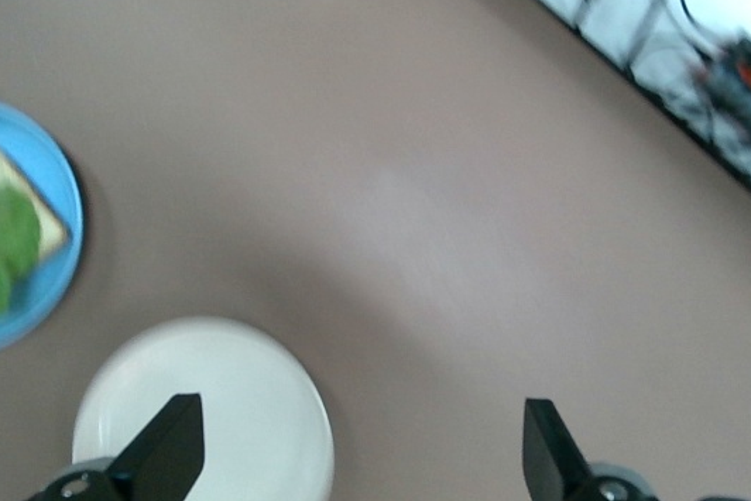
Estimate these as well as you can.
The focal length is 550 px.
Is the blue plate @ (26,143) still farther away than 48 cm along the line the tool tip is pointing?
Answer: no
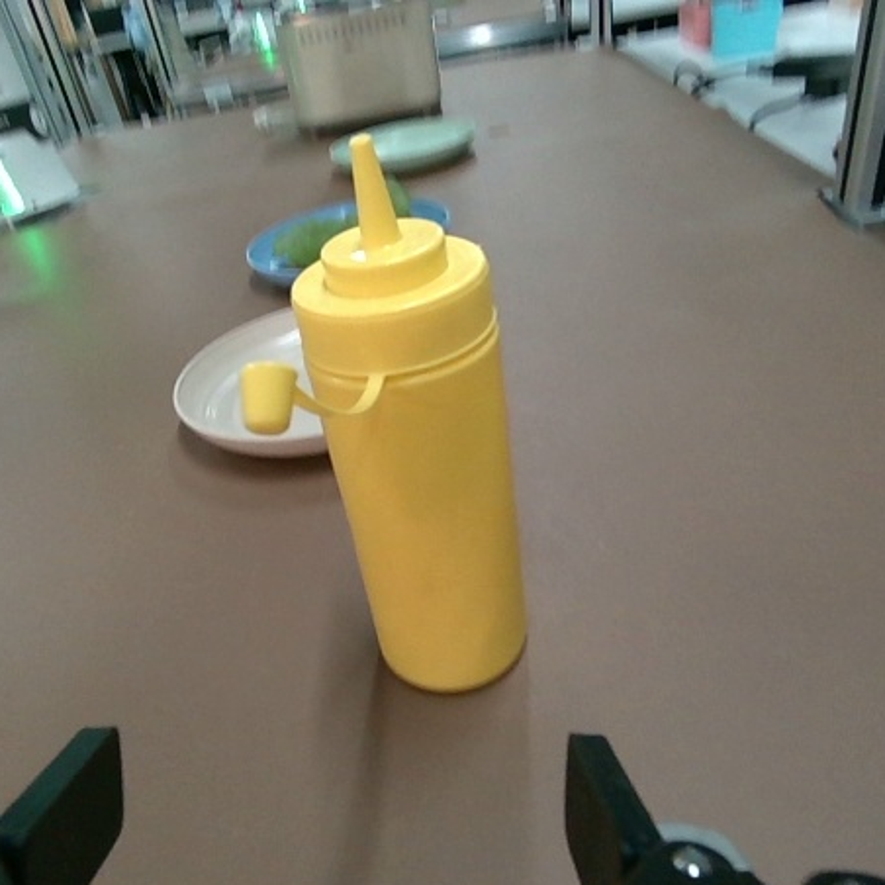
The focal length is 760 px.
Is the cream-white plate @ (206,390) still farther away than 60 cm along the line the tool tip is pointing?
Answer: no
